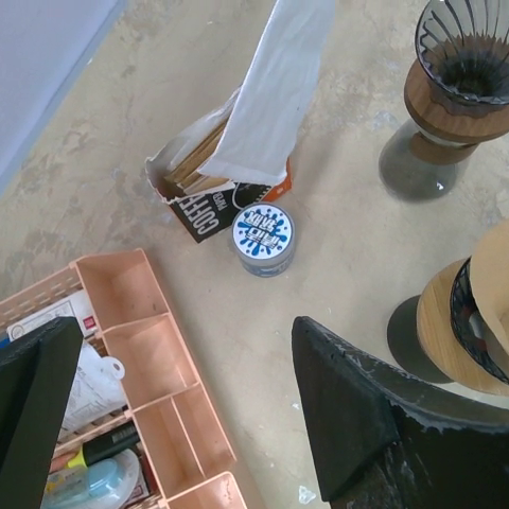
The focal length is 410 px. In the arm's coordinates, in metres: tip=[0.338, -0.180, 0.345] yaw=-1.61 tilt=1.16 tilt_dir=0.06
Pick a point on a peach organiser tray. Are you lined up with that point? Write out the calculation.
Peach organiser tray: pixel (181, 466)
Spot straight below the gripper: (260, 371)
Gap right in the image: about -0.078 m
Gap up in the image: about -0.092 m
Image right, in the arm's axes = (cos(yaw), sin(yaw)) = (cos(-1.61), sin(-1.61)) = (-0.039, -0.999)
Image up, in the arm's axes = (-sin(yaw), cos(yaw)) = (0.999, -0.039)
Move = gap right * image right + gap up * image up = -0.078 * (-0.039, -0.999) + (-0.092) * (0.999, -0.039) = (-0.089, 0.082) m
Goal = tip + move = (0.338, -0.180) + (-0.089, 0.082) = (0.249, -0.098) m
Distance to move = sqrt((-0.089)^2 + 0.082^2) = 0.121 m
Lined up (within 0.02 m)? 0.121 >= 0.02, so no
